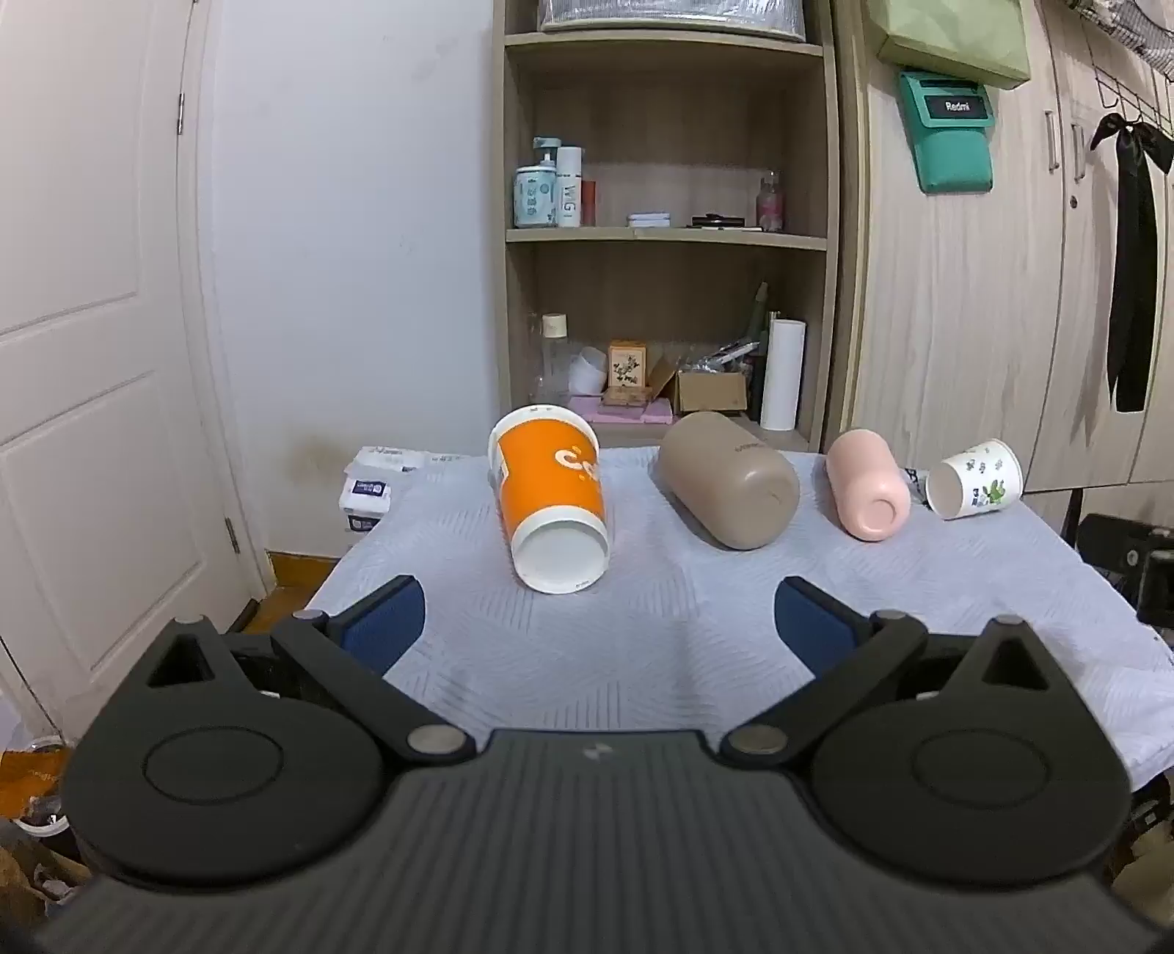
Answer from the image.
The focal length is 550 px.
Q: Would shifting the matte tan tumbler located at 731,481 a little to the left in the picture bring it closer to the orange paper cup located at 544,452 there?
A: Yes.
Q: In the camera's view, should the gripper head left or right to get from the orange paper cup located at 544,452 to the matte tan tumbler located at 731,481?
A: Right.
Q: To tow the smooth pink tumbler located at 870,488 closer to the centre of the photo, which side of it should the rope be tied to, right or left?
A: Left.
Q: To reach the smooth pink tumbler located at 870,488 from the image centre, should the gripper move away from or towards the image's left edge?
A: Away from.
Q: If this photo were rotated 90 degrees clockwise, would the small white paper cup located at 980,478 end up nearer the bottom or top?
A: Bottom.
